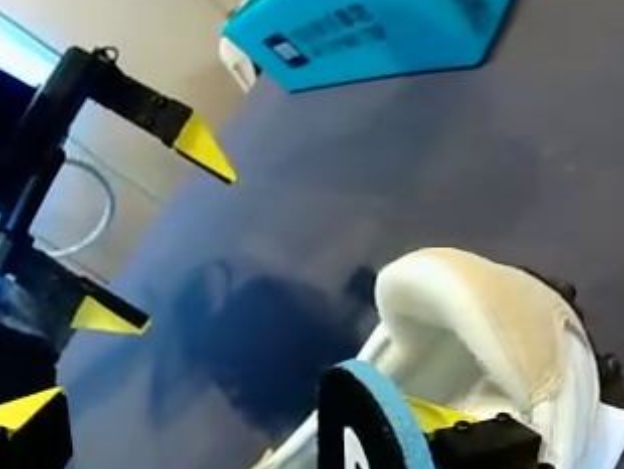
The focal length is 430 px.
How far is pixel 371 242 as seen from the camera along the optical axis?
30.7cm

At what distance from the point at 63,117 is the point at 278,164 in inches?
13.03

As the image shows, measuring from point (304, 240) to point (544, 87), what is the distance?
0.771 feet

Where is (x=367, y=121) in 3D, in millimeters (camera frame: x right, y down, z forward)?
(57, -110, 409)

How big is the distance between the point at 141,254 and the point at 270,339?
47.5 cm

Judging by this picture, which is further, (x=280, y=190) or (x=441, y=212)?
(x=280, y=190)

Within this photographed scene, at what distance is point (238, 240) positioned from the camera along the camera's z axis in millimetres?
461

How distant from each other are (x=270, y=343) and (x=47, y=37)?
184.8 centimetres

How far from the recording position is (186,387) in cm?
36.2

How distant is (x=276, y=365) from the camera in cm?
30.0

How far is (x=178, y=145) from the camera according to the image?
18.9cm

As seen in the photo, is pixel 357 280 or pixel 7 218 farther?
pixel 357 280

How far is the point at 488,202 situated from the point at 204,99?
1838mm

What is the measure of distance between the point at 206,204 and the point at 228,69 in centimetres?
148.6

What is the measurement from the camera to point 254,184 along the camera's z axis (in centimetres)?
52.0

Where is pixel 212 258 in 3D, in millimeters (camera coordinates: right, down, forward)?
(-116, 28, 486)

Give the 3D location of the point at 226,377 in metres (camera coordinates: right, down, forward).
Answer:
(-0.068, 0.119, 0.332)

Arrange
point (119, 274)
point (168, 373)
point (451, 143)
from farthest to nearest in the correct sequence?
point (119, 274) → point (168, 373) → point (451, 143)

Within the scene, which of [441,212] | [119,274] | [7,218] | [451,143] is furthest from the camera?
[119,274]

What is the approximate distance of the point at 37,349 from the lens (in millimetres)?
1680

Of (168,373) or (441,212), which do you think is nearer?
(441,212)

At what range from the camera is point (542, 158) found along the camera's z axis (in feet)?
0.764

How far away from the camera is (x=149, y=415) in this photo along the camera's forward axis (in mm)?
374
